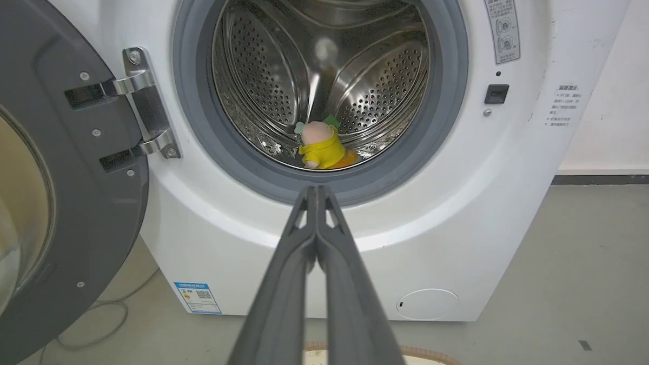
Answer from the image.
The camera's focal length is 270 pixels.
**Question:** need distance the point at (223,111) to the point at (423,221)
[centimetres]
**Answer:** 35.1 cm

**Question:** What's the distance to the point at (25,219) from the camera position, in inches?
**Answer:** 10.1 in

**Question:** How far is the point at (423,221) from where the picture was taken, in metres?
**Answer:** 0.398 m

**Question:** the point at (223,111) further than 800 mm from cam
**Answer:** no

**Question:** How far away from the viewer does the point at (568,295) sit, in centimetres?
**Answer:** 60.0 cm

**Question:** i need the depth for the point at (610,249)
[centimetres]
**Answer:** 69.7 cm

